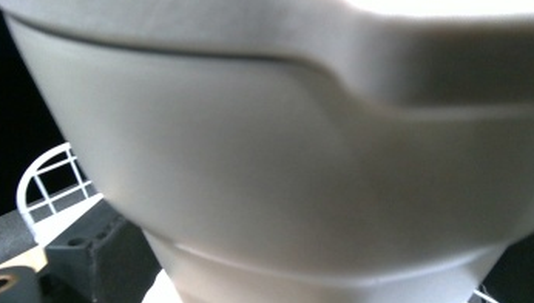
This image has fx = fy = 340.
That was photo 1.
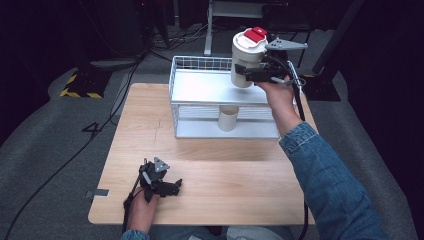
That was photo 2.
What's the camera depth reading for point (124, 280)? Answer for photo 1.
0.073 m

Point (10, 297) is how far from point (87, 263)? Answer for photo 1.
0.012 m

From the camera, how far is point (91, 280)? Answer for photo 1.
0.065 m

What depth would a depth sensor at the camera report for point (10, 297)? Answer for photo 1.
0.058 m

